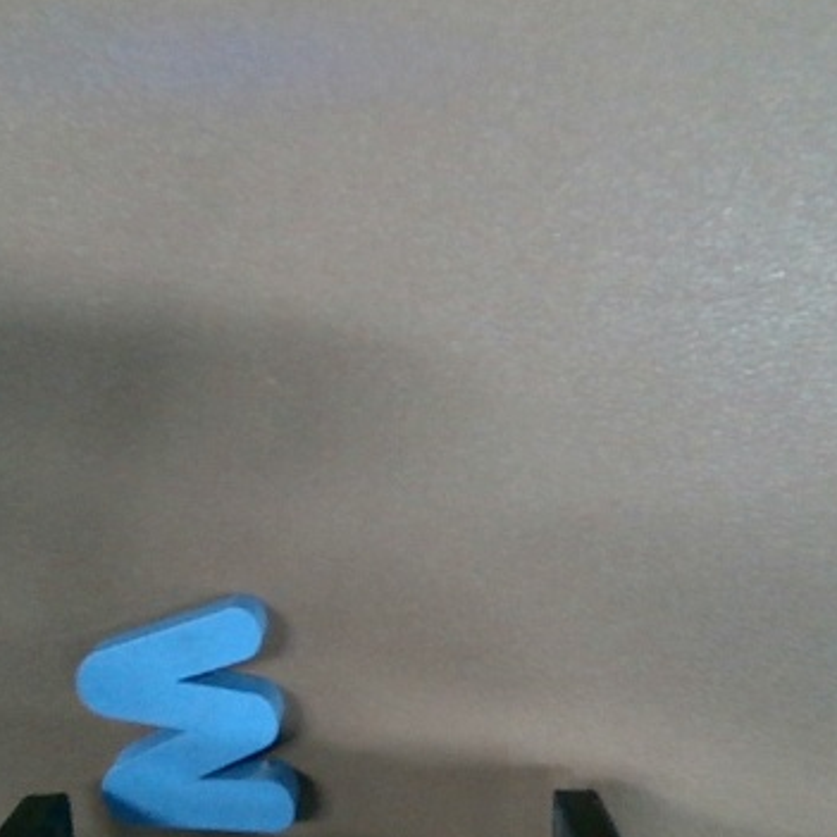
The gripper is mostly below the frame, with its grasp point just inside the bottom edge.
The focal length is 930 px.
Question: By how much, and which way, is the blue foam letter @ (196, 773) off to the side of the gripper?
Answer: Left by 0.018 m

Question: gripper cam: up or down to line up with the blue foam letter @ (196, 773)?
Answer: Up

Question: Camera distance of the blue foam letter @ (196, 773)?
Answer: Approx. 0.151 m

